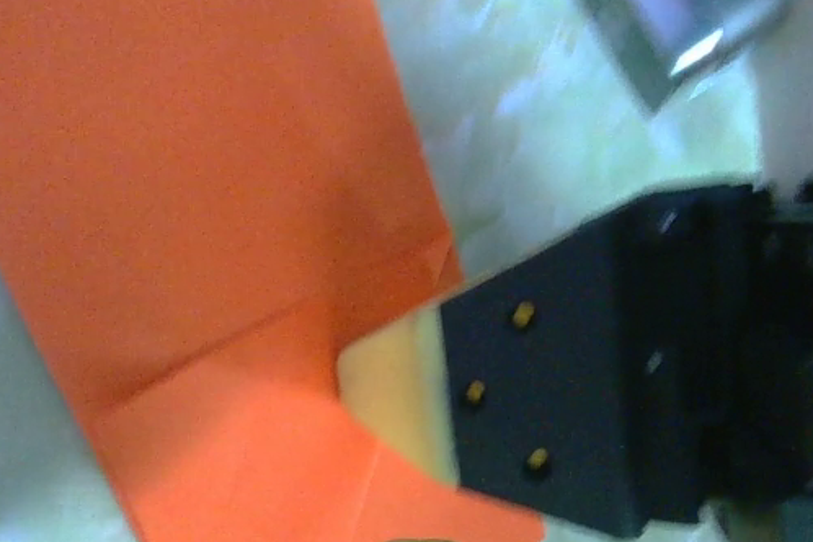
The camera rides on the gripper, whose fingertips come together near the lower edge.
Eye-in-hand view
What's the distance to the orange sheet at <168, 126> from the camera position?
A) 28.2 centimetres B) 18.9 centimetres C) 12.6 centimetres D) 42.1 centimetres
C)
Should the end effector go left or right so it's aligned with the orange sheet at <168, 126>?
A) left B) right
A)
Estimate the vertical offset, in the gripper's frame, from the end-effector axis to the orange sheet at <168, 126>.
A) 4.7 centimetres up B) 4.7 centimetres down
A)
